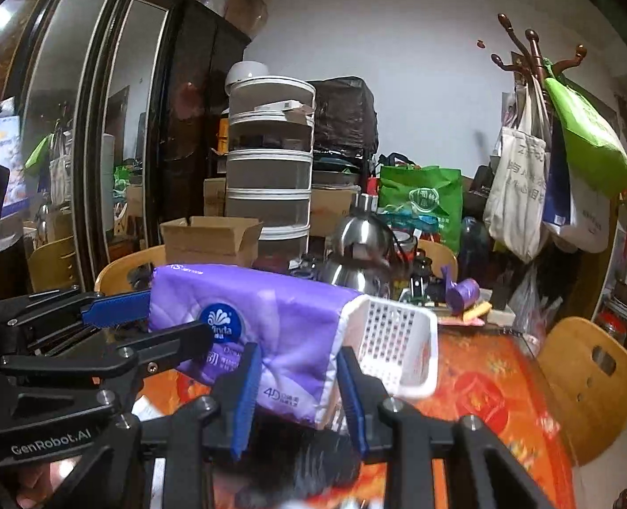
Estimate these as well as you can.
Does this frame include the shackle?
no
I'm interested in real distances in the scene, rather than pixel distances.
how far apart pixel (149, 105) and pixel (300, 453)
1137 mm
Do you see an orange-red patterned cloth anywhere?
yes
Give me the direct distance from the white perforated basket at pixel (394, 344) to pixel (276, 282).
356 mm
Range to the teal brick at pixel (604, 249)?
I don't see a teal brick.
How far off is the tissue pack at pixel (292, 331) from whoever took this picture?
112 mm
